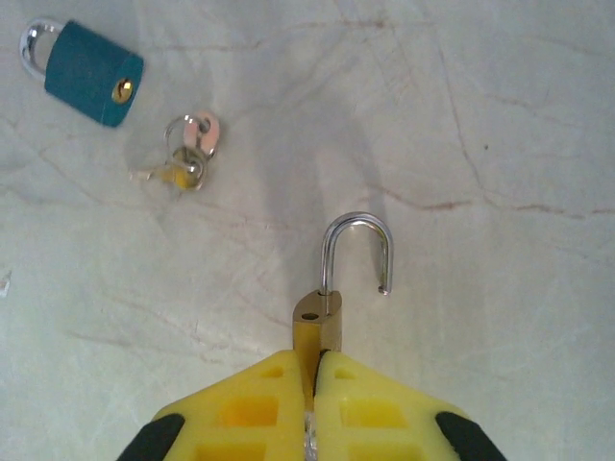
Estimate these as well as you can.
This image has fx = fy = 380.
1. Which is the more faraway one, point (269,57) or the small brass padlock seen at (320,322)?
point (269,57)
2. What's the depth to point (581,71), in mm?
95 mm
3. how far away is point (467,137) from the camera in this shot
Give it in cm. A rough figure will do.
10 cm
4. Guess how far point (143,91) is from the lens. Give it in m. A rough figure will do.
0.12 m
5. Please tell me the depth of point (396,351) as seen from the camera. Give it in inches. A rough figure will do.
4 in
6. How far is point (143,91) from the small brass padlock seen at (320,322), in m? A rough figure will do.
0.09 m
